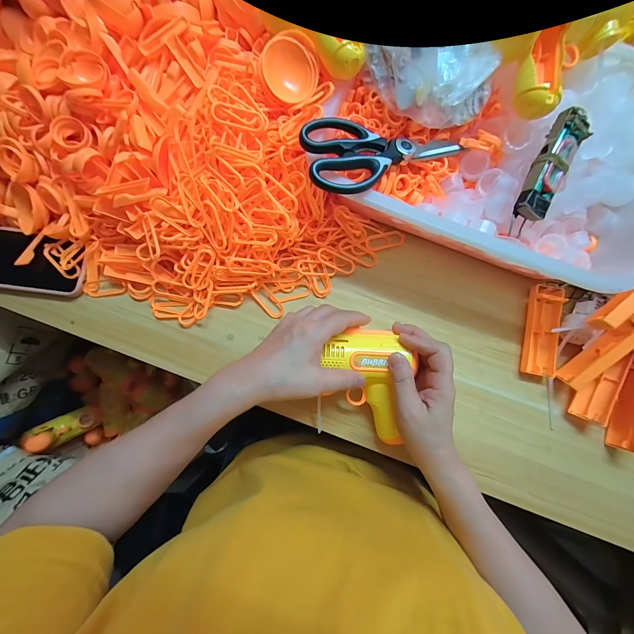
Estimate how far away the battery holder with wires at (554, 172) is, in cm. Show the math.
Edge pixels: (581, 108), (509, 236)
Physical span parallel to the image plane ≈ 15.2 cm
Apparent span = sqrt((581 - 509)^2 + (236 - 108)^2) = 147 px
Focal length ≈ 280 px
Depth = focal length * physical span / apparent span = 280 * 15.2 / 147 = 29.0 cm
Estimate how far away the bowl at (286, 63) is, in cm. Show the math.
Edge pixels: (289, 31), (289, 104)
Physical span parallel to the image plane ≈ 7.7 cm
Apparent span = 104 - 31 = 73 px
Depth = focal length * physical span / apparent span = 280 * 7.7 / 73 = 29.5 cm
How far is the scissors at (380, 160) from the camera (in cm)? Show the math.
Edge pixels: (307, 123), (458, 154)
Physical span parallel to the image plane ≈ 16.5 cm
Apparent span = sqrt((458 - 307)^2 + (154 - 123)^2) = 154 px
Depth = focal length * physical span / apparent span = 280 * 16.5 / 154 = 30.0 cm
